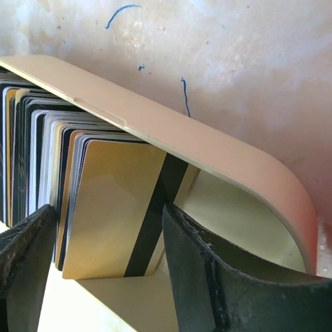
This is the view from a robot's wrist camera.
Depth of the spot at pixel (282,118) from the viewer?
129mm

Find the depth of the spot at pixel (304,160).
131mm

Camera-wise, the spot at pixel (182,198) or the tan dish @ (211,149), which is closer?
The tan dish @ (211,149)

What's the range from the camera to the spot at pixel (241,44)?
125mm

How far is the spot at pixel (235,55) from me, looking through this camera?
128mm

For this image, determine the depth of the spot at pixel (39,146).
132mm

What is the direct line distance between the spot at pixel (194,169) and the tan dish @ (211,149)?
28mm

